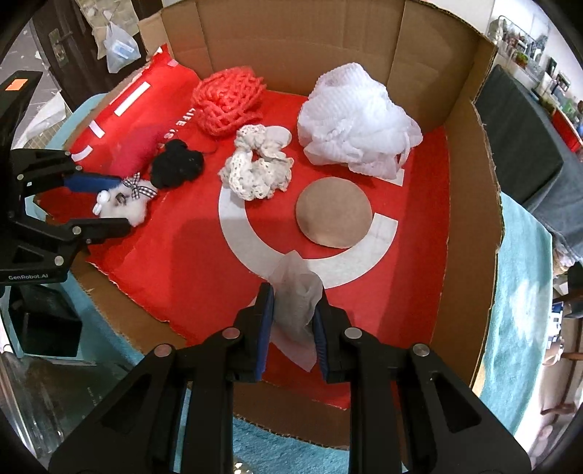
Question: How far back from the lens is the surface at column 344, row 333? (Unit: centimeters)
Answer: 7.6

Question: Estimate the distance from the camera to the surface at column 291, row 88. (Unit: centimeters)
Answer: 21.7

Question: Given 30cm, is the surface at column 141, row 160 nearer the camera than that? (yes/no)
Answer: Yes.

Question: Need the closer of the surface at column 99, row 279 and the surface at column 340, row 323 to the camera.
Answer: surface at column 340, row 323

